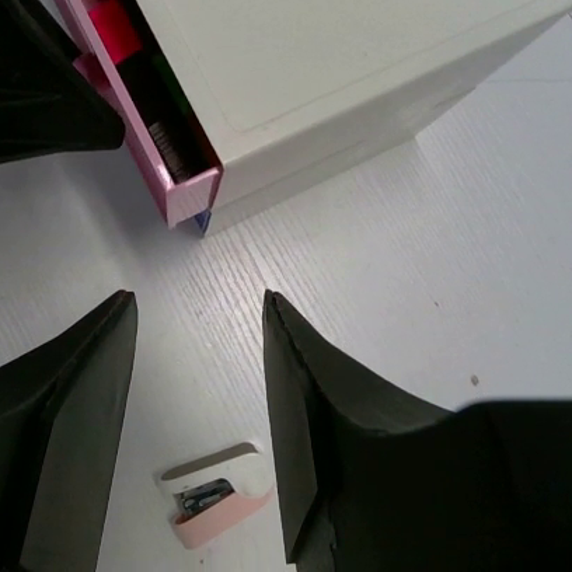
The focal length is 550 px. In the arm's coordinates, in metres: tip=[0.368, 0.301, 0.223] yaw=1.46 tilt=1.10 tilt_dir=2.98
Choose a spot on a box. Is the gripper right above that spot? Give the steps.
Box: at (320, 28)
Going straight down, the gripper lands at: (179, 337)
Gap right in the image ~ 0.049 m
Gap up in the image ~ 0.114 m
Image right, in the arm's axes = (cos(yaw), sin(yaw)) = (cos(1.46), sin(1.46)) = (0.111, 0.994)
Image up, in the arm's axes = (-sin(yaw), cos(yaw)) = (-0.994, 0.111)
Move = gap right * image right + gap up * image up = 0.049 * (0.111, 0.994) + 0.114 * (-0.994, 0.111) = (-0.108, 0.061) m
Target = tip + move = (0.368, 0.301) + (-0.108, 0.061) = (0.260, 0.362) m
Length of the move = sqrt((-0.108)**2 + 0.061**2) = 0.124 m
Lined up (within 0.02 m)? 0.124 >= 0.02, so no
